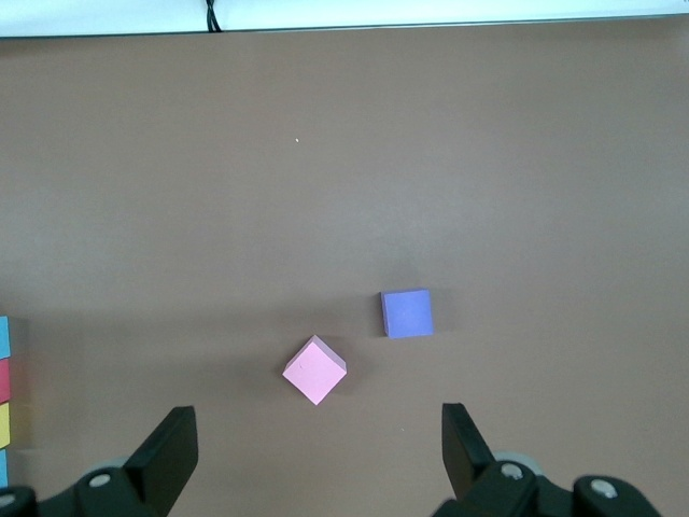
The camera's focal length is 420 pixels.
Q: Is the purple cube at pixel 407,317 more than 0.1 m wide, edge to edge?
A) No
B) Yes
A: A
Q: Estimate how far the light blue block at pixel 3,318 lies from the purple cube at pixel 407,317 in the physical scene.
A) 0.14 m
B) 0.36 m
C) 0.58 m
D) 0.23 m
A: C
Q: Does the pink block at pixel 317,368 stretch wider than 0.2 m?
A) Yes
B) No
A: B
